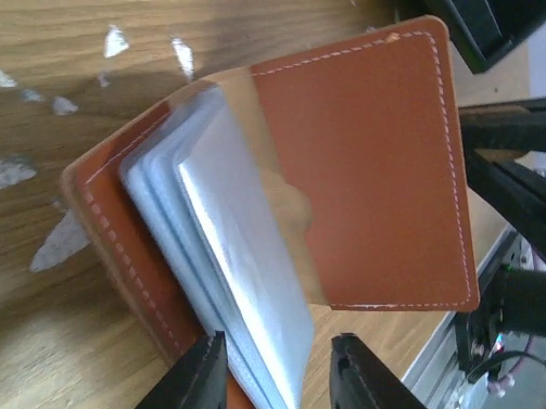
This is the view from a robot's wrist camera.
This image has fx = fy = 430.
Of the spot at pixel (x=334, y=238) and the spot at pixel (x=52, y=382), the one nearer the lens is the spot at pixel (x=52, y=382).
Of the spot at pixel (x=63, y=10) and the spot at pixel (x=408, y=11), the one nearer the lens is the spot at pixel (x=63, y=10).
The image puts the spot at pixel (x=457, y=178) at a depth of 12.7 centimeters.
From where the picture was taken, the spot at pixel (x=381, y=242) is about 14.6 centimeters away.
